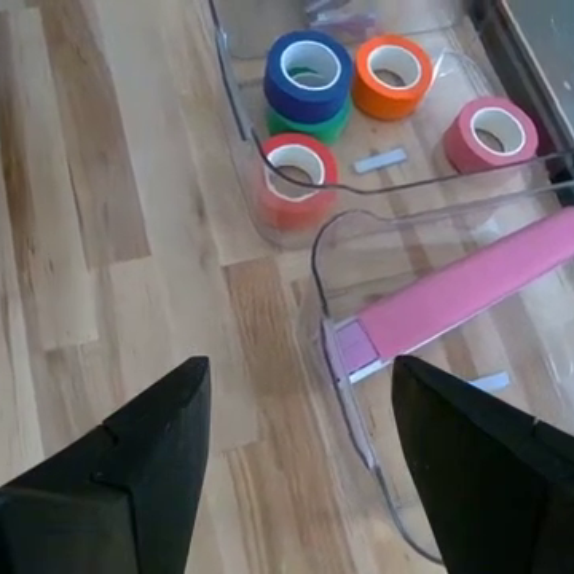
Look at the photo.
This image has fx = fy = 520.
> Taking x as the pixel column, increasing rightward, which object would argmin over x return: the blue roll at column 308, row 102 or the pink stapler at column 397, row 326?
the blue roll
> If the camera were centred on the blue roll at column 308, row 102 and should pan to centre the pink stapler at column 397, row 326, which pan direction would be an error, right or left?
left
